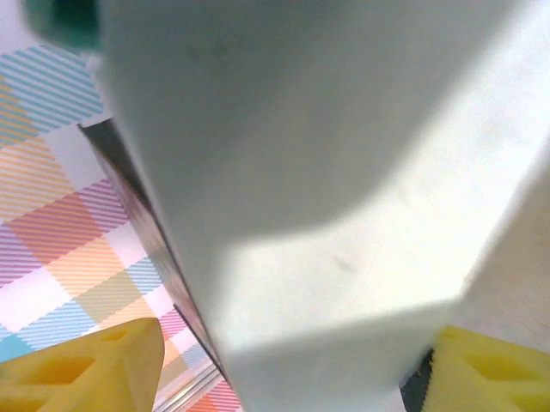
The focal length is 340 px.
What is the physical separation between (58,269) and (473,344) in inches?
21.85

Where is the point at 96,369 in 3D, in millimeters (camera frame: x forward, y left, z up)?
(65, 34, -32)

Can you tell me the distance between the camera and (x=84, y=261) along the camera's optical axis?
1.686 feet

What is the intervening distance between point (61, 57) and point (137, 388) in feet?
1.325

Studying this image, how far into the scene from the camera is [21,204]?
416mm

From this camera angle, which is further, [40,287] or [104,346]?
[40,287]

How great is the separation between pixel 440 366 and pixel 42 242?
521 millimetres

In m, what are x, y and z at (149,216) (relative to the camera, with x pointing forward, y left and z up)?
(0.259, 0.093, -0.007)

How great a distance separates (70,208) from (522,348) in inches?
19.94

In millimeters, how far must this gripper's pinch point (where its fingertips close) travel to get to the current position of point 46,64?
407

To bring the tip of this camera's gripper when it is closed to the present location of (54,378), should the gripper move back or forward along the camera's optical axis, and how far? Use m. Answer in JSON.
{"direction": "back", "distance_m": 0.021}

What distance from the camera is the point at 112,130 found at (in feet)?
1.044

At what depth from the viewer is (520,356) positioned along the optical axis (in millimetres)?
68

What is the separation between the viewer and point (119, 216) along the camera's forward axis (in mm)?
514

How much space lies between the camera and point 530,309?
0.087 meters

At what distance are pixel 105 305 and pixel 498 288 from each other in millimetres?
624

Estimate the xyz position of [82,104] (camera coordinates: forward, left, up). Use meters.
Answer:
(0.401, 0.225, 0.124)

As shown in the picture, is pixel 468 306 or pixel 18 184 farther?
pixel 18 184

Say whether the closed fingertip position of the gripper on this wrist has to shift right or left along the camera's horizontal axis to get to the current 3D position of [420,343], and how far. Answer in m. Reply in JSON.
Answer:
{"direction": "right", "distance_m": 0.034}

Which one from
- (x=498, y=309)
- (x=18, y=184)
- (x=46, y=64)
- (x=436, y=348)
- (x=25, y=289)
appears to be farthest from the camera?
(x=25, y=289)

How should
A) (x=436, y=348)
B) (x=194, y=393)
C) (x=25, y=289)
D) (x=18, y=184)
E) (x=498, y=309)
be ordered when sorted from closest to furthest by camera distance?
(x=436, y=348) < (x=498, y=309) < (x=18, y=184) < (x=25, y=289) < (x=194, y=393)

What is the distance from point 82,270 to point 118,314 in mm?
137

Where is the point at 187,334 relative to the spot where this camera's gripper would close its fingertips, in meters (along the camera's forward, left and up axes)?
(0.694, 0.196, -0.263)

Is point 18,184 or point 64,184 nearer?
point 18,184

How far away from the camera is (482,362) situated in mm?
70

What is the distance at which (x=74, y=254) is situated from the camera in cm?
49.6

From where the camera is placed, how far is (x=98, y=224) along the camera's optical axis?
497 mm
